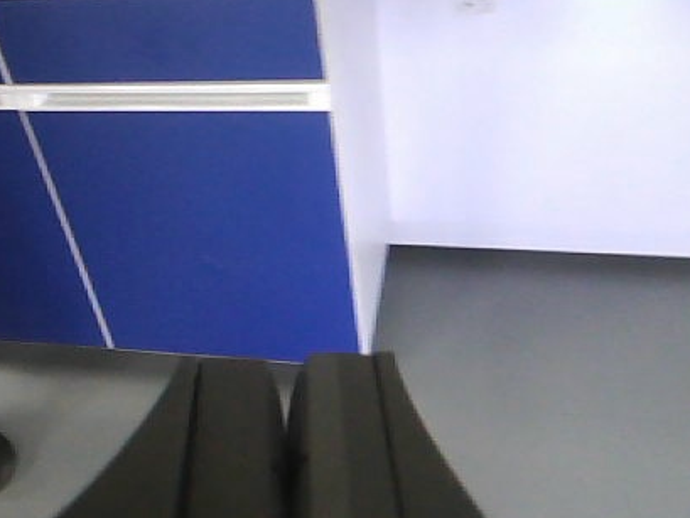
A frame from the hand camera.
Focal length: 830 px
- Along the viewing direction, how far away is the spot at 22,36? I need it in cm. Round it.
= 91
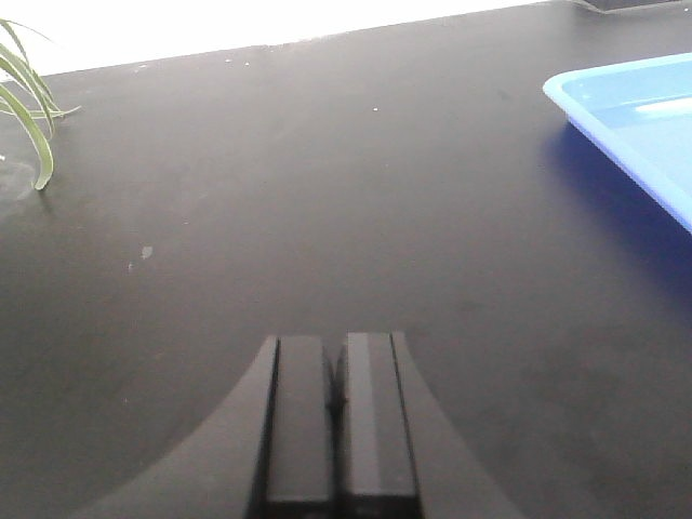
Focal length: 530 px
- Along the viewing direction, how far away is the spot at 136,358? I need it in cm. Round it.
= 30
